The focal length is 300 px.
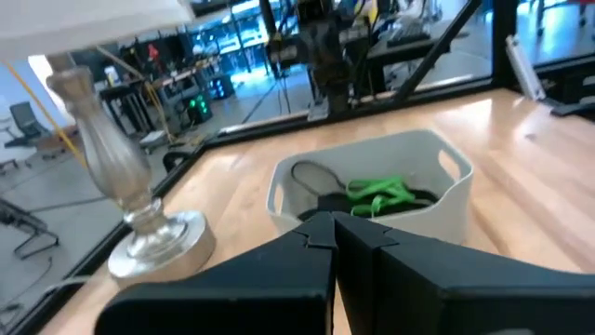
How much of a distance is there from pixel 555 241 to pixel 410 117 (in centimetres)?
39.1

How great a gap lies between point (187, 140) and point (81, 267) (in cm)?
330.2

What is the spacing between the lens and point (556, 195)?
12.43 inches

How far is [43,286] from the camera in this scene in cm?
180.6

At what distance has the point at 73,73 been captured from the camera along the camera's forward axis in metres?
0.289

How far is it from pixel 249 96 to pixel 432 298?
4438 millimetres

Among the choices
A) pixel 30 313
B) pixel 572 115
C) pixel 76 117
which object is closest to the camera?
pixel 76 117

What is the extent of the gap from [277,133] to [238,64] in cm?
369.4

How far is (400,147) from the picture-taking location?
37.6 centimetres

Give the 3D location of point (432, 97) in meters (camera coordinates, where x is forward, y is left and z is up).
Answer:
(0.659, -0.292, 0.162)

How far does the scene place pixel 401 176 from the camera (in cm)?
38.1

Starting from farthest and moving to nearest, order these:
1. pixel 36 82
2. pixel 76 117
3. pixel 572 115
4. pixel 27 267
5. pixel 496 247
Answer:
pixel 36 82 > pixel 27 267 > pixel 572 115 > pixel 76 117 > pixel 496 247

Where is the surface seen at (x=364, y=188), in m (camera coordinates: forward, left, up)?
(0.373, -0.080, -0.022)

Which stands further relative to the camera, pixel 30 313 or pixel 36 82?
pixel 36 82

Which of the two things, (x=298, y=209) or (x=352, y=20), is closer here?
(x=298, y=209)

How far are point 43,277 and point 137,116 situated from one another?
2298mm

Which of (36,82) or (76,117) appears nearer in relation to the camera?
(76,117)

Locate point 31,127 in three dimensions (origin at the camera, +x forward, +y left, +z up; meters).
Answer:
(3.712, 3.350, 0.534)

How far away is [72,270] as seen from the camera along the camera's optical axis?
0.392 m

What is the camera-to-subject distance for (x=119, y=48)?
139.70 inches

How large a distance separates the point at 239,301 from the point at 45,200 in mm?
4101

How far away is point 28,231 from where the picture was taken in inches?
92.04

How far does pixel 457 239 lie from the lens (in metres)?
0.289
